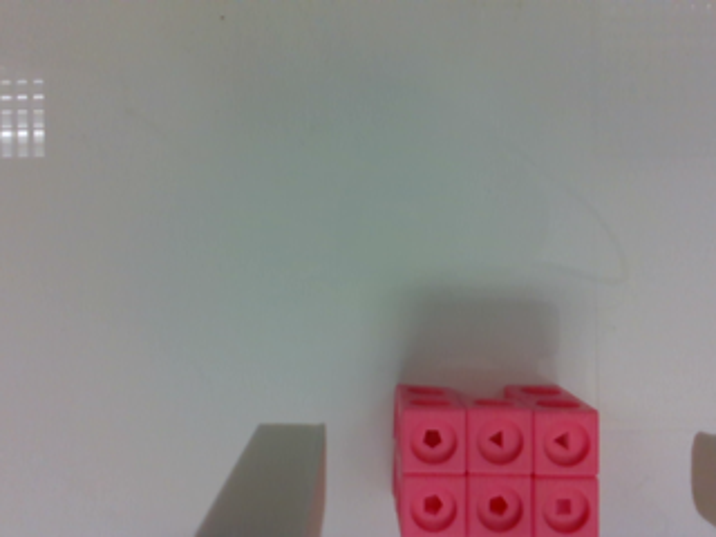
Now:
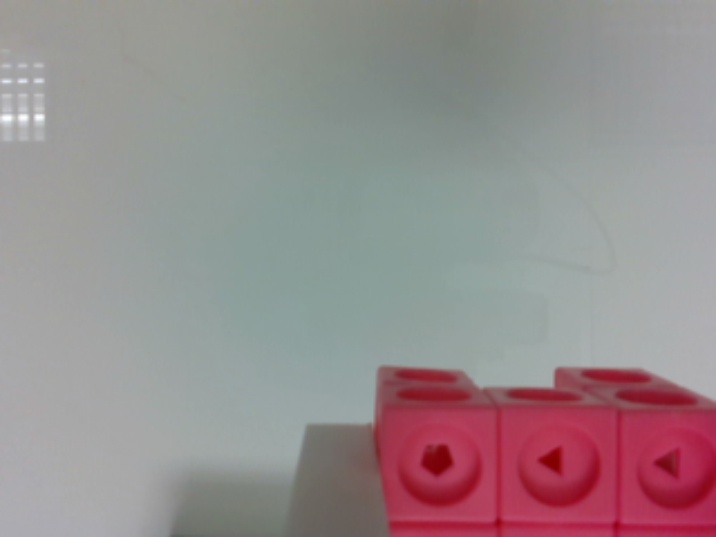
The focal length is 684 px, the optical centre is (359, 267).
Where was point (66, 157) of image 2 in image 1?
[66, 176]
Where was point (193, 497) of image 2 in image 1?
out of view
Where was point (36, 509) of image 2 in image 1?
out of view
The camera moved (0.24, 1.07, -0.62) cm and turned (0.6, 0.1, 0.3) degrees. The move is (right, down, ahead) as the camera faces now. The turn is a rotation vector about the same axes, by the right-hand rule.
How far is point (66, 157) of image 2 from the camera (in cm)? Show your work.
Match in image 1: (66, 176)
Lens distortion: small
Without the rotation = (66, 176) rotated by (-0.6, -0.1, -0.3) degrees = (65, 185)
Shift in y = 185 - 157 = 28 px
Pixels from centre = 185 - 267 = -82 px
Depth = (focal length * move down - pixels from centre * move ahead) / shift = (684 * 1.07 - (-82) * (-0.62)) / 28 = (731.88 - 50.84) / 28 = 681.04 / 28 = 24.3 cm
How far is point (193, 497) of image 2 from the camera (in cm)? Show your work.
Match in image 1: out of view, so can't triangulate
Depth by eye: about 25.5 cm
